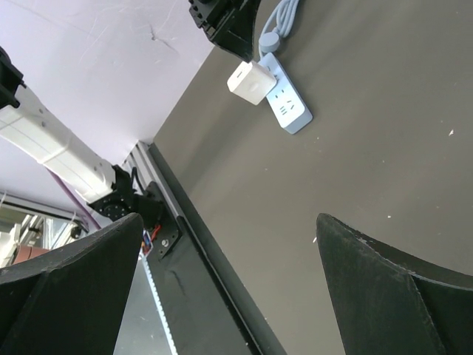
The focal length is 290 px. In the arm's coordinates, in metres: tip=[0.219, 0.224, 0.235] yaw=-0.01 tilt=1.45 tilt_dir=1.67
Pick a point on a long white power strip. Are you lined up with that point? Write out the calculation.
Long white power strip: at (291, 111)
Where the gripper would land if lowered straight down: (372, 283)
Offset right in the picture ≈ -0.049 m
Offset up in the picture ≈ 0.244 m
Picture right, in the arm's axes = (cos(yaw), sin(yaw)) = (cos(-0.01), sin(-0.01)) = (1.000, -0.010)
Picture up, in the arm's axes = (-sin(yaw), cos(yaw)) = (0.010, 1.000)
Move = offset right * picture right + offset up * picture up = -0.049 * (1.000, -0.010) + 0.244 * (0.010, 1.000) = (-0.047, 0.244) m
Goal = tip + move = (0.219, 0.224) + (-0.047, 0.244) = (0.172, 0.468) m
Distance to move = sqrt((-0.047)^2 + 0.244^2) = 0.248 m
Lined up (within 0.02 m)? 0.248 >= 0.02, so no
